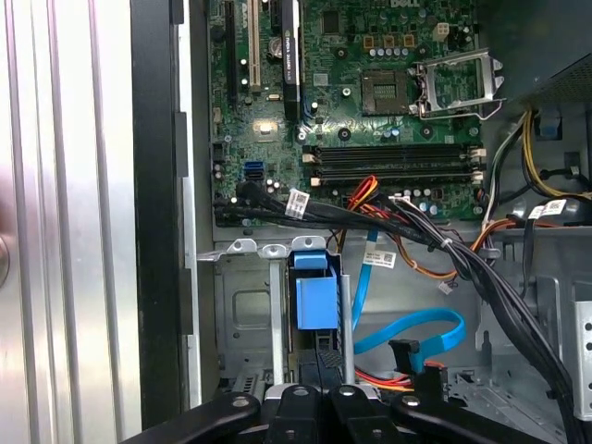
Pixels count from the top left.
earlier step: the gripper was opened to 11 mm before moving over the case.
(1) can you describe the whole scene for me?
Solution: an opened desktop computer case is seen from above, with a green circuit board at the top and bundles of black, red, orange and yellow wires running across the middle. below the board there's a bay with bright blue plastic parts and a looped blue cable next to it. a ridged silver metal panel is on the left, and the dark gripper pokes in at the bottom.
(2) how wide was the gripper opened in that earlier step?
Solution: it was opened to 11 mm.
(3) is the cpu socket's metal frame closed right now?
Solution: no, the metal frame is swung open to the side of the socket.
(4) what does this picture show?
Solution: it shows the inside of an open desktop computer, with its green motherboard, cables and metal frame visible above a robot gripper.
(5) Depth to the point @ 316,300, please.
Solution: 18.9 centimetres.
